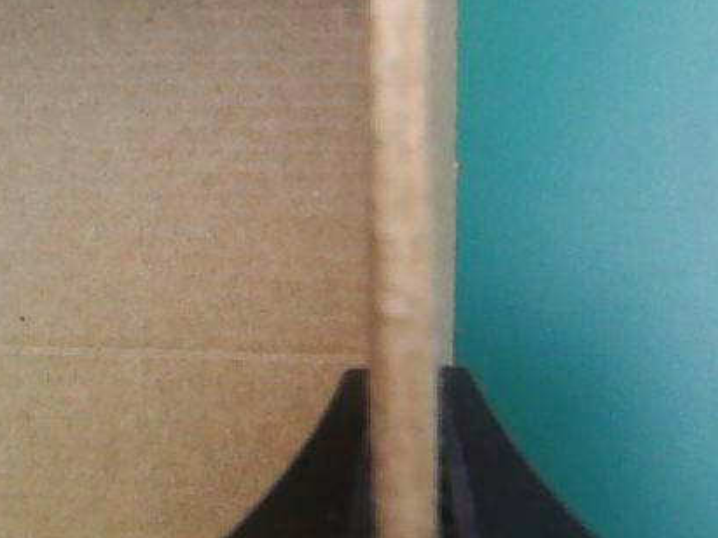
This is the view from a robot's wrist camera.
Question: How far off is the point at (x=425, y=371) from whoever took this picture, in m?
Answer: 0.076m

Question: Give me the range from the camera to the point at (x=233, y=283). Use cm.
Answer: 17.3cm

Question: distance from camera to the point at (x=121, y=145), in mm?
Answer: 172mm

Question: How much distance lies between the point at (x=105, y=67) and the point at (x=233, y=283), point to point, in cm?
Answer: 4.9cm

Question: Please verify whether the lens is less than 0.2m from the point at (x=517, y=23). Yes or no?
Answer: No

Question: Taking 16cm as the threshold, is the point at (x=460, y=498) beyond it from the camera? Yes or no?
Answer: No

